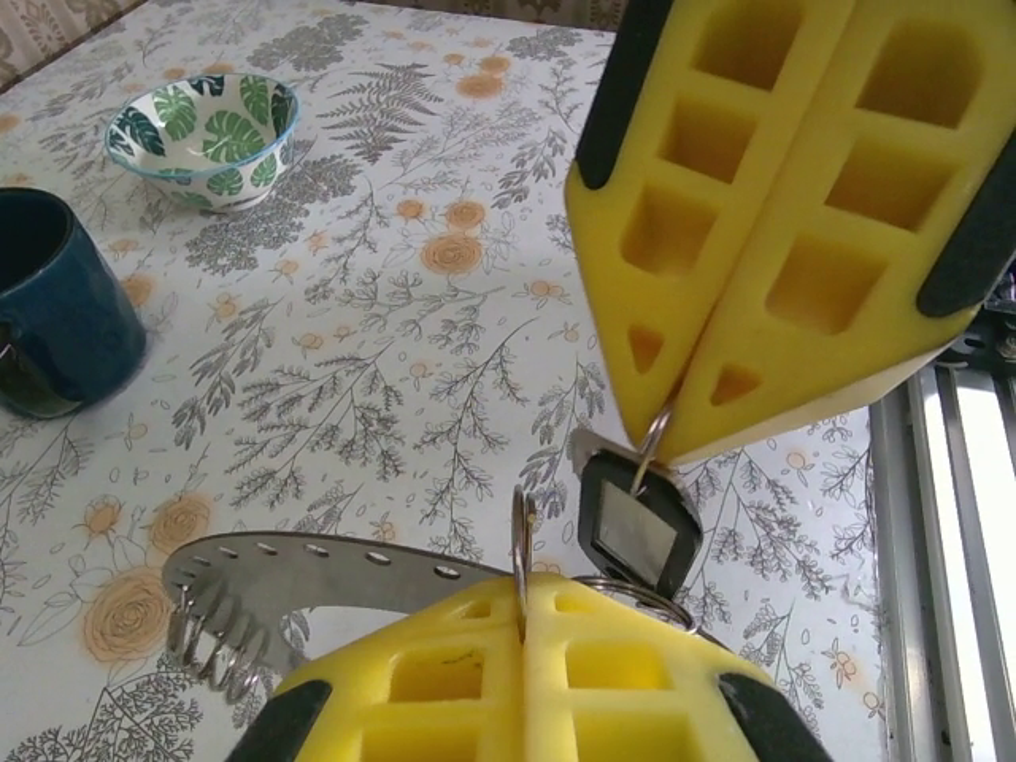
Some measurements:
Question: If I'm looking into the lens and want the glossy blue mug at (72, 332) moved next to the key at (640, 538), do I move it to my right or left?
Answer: left

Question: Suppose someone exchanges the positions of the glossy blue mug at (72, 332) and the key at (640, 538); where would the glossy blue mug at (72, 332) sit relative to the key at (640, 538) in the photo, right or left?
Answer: right

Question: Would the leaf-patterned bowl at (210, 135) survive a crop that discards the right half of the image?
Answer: yes

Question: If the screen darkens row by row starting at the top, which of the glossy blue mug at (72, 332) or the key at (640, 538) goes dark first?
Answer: the glossy blue mug

